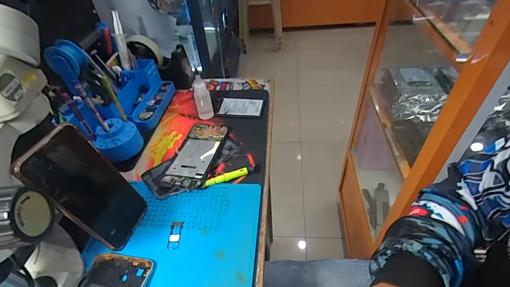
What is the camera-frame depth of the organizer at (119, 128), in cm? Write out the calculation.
Edge pixels: (45, 49), (144, 143)
Real size across the line of sight ≈ 25.3 cm
Apparent size = √((144 − 45)² + (143 − 49)²) = 137 px
Focal length ≈ 270 px
Depth = focal length × real size / apparent size = 270 × 25.3 / 137 = 49.9 cm
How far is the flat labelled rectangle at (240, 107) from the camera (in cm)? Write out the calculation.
Edge pixels: (220, 106), (262, 108)
Real size across the line of sight ≈ 8.8 cm
Apparent size = √((262 − 220)² + (108 − 106)²) = 42 px
Depth = focal length × real size / apparent size = 270 × 8.8 / 42 = 56.6 cm
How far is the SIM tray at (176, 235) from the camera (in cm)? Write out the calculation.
Edge pixels: (177, 221), (172, 248)
Real size across the line of sight ≈ 3.7 cm
Apparent size = √((177 − 172)² + (248 − 221)²) = 27 px
Depth = focal length × real size / apparent size = 270 × 3.7 / 27 = 37.0 cm
